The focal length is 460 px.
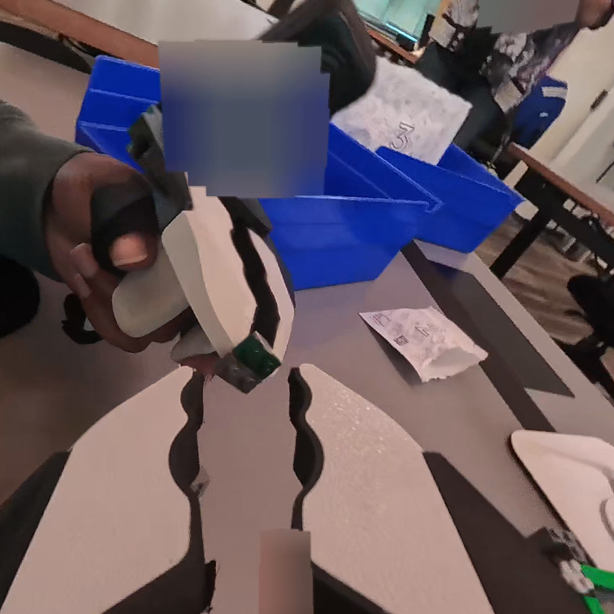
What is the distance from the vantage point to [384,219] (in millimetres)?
464

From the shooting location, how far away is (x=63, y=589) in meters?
0.06

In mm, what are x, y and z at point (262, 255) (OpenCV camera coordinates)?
(-21, -20, 207)

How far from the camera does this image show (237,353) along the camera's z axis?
0.14 meters

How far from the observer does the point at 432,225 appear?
0.75 meters

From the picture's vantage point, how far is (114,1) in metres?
0.83

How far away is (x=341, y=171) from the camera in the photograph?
1.955 ft

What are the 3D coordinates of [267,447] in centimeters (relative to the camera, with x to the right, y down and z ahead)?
(-2.5, 9.0, 27.8)

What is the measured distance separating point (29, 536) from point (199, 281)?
0.10m

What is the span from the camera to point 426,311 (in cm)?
51.1

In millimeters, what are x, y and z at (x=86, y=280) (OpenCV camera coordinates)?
(-104, -11, 210)

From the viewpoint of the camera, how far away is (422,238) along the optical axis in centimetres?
76.9

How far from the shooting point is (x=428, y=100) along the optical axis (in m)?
0.79
